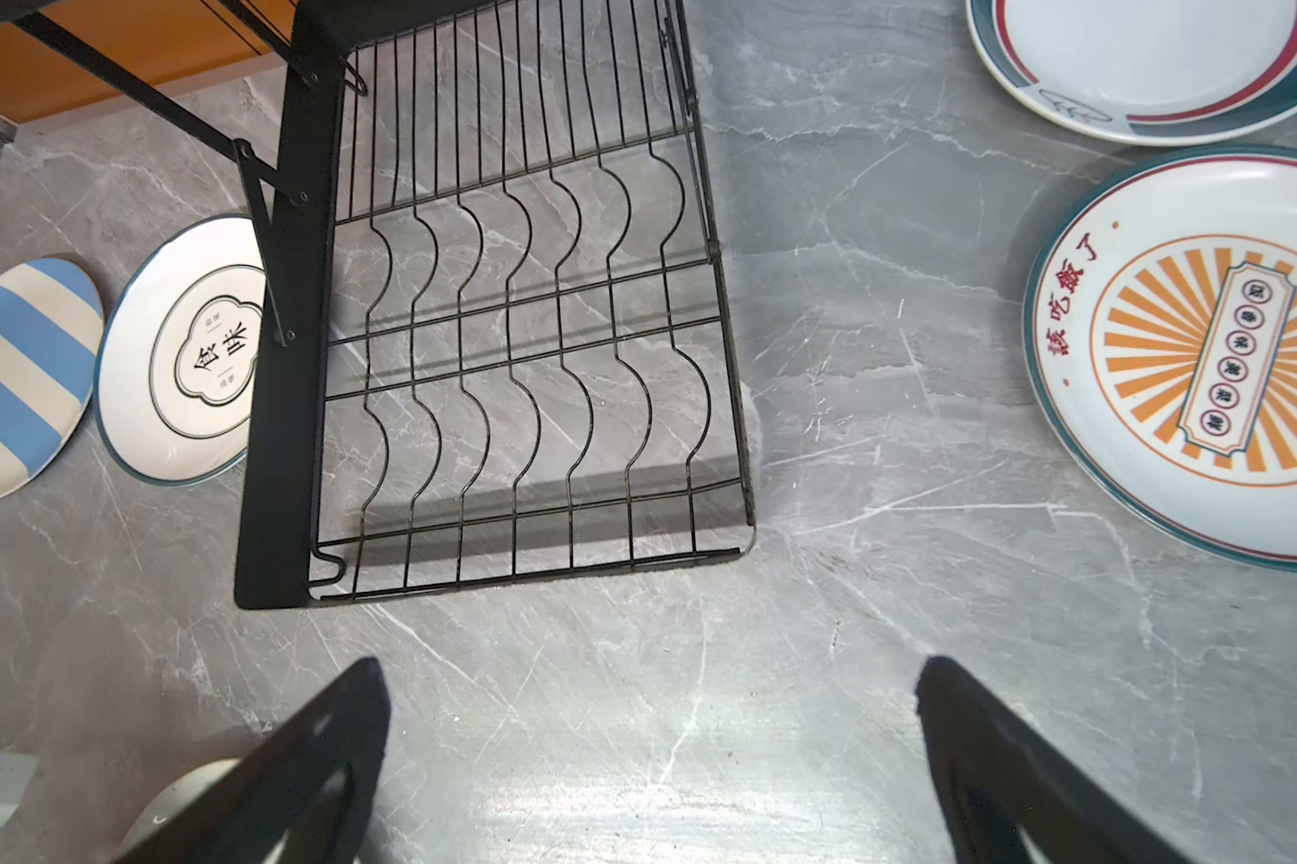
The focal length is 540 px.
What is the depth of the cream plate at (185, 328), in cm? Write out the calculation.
Actual size ≈ 19.5 cm
Edge pixels: (162, 483), (194, 225)
Size in pixels = √((194 − 162)² + (483 − 225)²) = 260 px
Distance from the camera = focal length × actual size ÷ size in pixels = 540 × 19.5 ÷ 260 = 40.5 cm
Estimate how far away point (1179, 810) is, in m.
0.248
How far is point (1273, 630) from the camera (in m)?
0.255
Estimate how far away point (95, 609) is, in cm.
40.4
